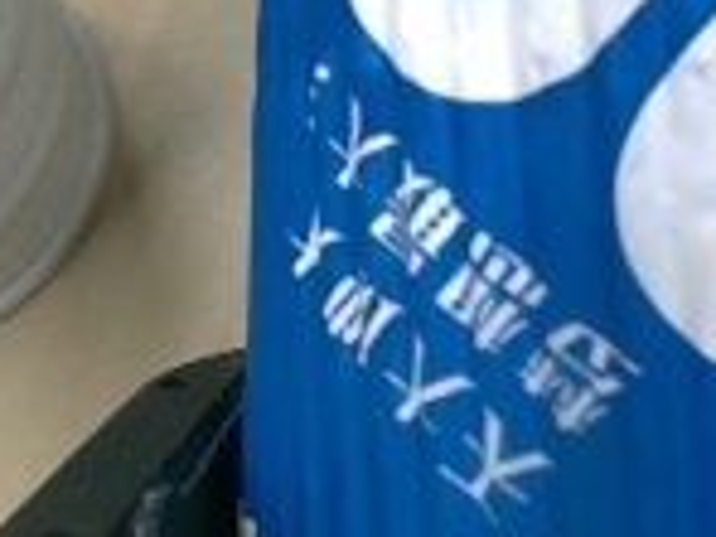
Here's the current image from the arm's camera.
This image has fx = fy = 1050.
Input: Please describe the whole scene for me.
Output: A blue item with faint ridges fills most of the right side, carrying slanted white Chinese-style characters and parts of large white rounded shapes. A pale grey rounded object is cut off at the left, on or above a beige surface. A dark part, likely the gripper, reaches in from the lower left.
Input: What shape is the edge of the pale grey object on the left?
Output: Curved and rounded
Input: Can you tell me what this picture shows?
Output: It is a blurry close-up of a blue item printed with white characters and white rounded shapes, with a dark gripper part and a pale rounded object beside it.
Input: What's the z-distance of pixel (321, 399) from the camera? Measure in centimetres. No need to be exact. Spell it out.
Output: six centimetres
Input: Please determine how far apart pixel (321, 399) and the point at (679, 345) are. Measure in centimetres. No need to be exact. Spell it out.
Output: two centimetres
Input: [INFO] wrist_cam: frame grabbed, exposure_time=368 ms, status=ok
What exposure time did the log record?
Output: 368 ms
